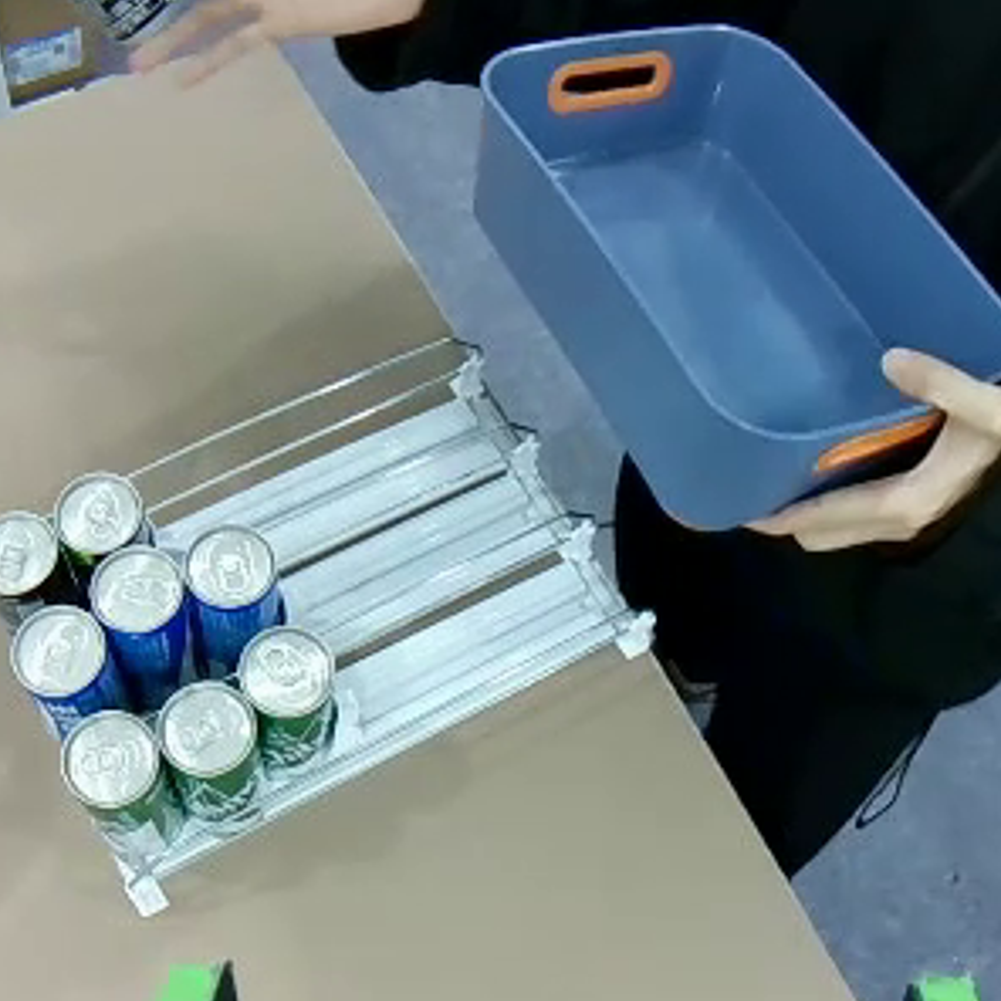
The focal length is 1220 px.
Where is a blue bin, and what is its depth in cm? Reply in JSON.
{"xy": [725, 258], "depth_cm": 67.6}
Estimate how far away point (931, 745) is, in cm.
187.6
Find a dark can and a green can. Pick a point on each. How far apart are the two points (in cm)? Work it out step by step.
Dark can: pixel (235, 596), depth ≈ 64.6 cm
Green can: pixel (204, 725), depth ≈ 61.6 cm
Offset across the image ≈ 6.9 cm
Depth offset = 64.6 - 61.6 = 3.0 cm
Straight-line distance = sqrt(offset across the image^2 + depth offset^2) = sqrt(6.9^2 + 3.0^2) = 7.5 cm
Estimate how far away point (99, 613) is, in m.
0.63
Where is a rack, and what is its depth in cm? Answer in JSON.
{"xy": [437, 566], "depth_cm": 82.3}
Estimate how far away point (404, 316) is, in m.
0.90
